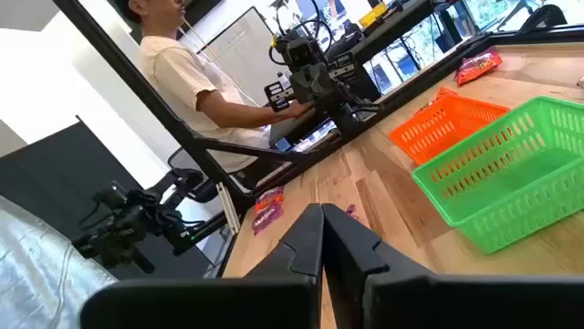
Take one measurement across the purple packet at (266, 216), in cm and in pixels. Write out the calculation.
Real size ≈ 7.9 cm
Edge pixels: (253, 227), (280, 206)
Apparent size = √((280 − 253)² + (227 − 206)²) = 34 px
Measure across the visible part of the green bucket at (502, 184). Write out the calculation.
Real size ≈ 11.7 cm
Edge pixels: (488, 125), (548, 225)
Apparent size = √((548 − 488)² + (225 − 125)²) = 117 px
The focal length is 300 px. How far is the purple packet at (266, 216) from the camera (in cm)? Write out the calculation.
Distance from the camera = focal length × real size ÷ apparent size = 300 × 7.9 ÷ 34 = 69.7 cm
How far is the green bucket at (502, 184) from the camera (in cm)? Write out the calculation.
Distance from the camera = focal length × real size ÷ apparent size = 300 × 11.7 ÷ 117 = 30.0 cm
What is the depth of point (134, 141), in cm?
232.6
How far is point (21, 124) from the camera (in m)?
1.738
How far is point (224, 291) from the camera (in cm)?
3.5
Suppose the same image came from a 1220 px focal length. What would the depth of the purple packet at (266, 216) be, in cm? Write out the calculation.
Distance from the camera = focal length × real size ÷ apparent size = 1220 × 7.9 ÷ 34 = 283.5 cm
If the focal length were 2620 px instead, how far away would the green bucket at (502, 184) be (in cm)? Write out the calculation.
Distance from the camera = focal length × real size ÷ apparent size = 2620 × 11.7 ÷ 117 = 262.0 cm
